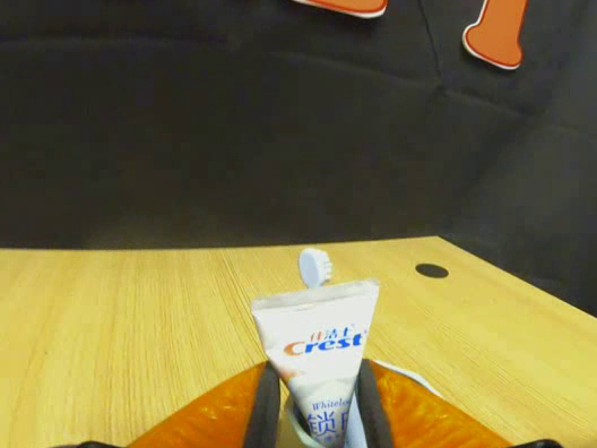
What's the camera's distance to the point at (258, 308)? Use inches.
5.2 inches.
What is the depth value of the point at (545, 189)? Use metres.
0.569 metres.
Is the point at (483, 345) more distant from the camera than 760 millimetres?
No.
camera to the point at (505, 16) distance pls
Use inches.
18.4 inches.
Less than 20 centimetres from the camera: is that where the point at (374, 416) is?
Yes.
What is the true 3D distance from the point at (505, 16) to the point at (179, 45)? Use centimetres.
55.2 centimetres.
